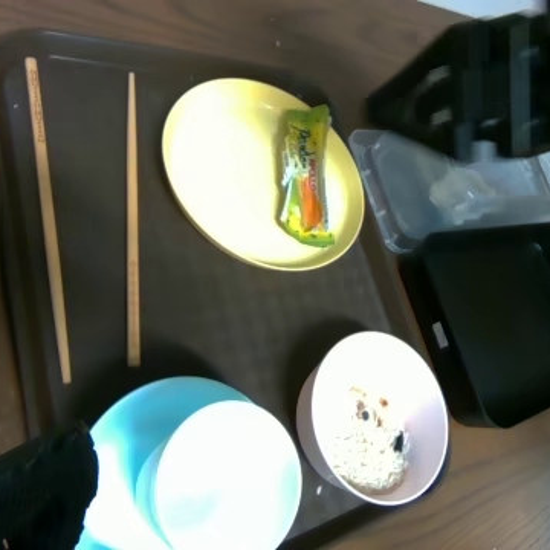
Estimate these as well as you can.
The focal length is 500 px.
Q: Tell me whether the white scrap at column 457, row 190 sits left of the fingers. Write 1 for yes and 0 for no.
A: 0
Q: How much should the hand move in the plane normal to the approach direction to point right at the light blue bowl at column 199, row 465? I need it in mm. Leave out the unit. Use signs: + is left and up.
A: (58, -111)
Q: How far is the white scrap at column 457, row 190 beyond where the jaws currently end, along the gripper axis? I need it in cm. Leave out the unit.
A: 35.4
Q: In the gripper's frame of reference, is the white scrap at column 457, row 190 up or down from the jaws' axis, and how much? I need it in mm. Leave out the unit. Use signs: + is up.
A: -52
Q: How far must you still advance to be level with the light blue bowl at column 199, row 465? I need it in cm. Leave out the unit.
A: 10.0
